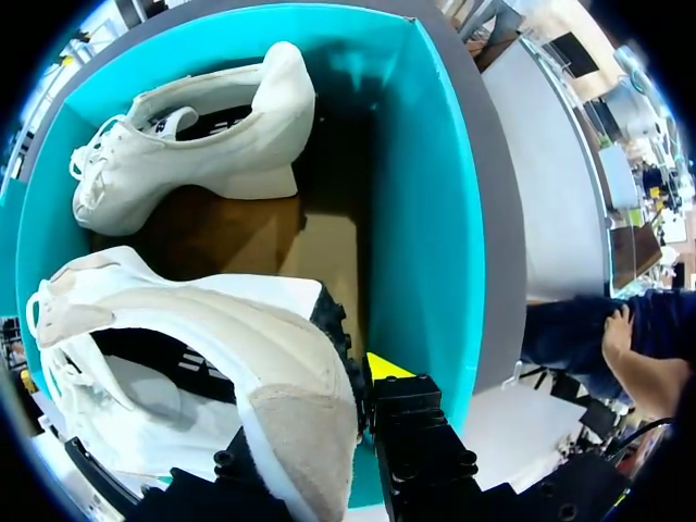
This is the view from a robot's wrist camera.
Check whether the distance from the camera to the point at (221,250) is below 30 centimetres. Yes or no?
Yes
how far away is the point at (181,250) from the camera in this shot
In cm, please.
17.9 centimetres
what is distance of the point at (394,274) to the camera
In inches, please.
6.1 inches
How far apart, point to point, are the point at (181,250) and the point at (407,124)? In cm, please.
21.9 centimetres
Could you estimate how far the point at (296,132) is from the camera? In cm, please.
12.6 centimetres
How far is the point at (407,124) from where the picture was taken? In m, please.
0.126 metres
